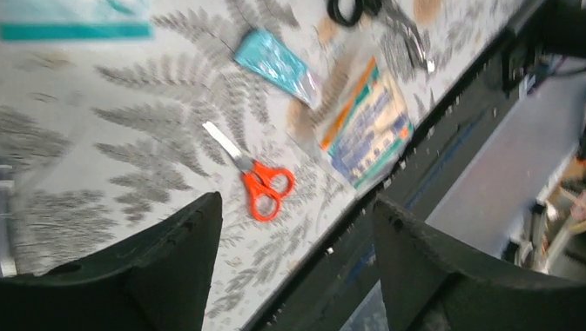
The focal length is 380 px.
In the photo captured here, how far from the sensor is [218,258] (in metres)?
0.266

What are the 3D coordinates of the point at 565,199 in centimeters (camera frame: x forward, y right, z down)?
(360.6, 267.9, 33.3)

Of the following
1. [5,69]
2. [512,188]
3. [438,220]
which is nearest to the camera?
[5,69]

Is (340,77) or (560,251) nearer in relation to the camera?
(340,77)

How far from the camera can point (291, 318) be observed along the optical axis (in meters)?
0.353

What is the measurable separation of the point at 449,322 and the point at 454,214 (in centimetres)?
49.0

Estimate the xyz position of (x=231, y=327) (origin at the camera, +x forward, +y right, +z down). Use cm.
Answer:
(30.4, -5.0, 13.1)

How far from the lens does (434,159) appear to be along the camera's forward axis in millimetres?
419

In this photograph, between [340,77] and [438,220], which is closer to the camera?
[340,77]

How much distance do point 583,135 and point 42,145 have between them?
1051 millimetres

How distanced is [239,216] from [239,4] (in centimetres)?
13.8

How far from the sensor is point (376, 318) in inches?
18.79

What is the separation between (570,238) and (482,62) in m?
4.013

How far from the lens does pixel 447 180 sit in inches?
18.06

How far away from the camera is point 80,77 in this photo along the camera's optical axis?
0.168 metres

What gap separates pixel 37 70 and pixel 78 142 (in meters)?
0.037

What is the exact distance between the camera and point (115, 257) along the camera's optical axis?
0.276 feet

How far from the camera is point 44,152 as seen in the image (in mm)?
171

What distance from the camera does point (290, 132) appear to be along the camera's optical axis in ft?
0.866

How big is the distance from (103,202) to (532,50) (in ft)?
1.658

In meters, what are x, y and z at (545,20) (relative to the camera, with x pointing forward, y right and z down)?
(0.450, 0.314, -0.181)

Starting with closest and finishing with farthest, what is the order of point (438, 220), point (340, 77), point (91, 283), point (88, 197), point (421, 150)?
1. point (91, 283)
2. point (88, 197)
3. point (340, 77)
4. point (421, 150)
5. point (438, 220)

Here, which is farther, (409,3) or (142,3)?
(409,3)
